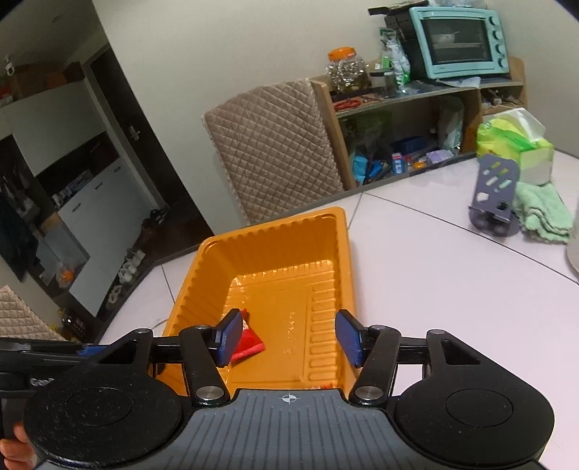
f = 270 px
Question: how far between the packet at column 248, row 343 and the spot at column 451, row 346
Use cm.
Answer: 25.2 cm

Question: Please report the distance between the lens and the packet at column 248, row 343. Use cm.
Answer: 29.4 cm

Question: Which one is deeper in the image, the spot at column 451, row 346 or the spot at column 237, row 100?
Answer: the spot at column 237, row 100

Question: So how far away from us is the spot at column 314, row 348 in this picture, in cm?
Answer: 27.7 cm

